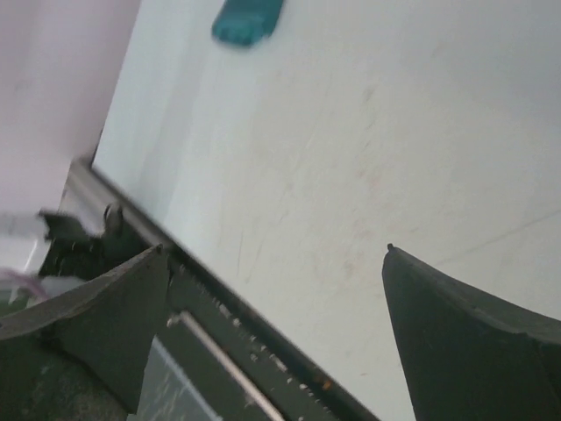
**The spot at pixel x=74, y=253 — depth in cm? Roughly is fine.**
49 cm.

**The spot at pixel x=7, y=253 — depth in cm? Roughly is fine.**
77 cm.

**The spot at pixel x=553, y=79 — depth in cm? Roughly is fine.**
28 cm.

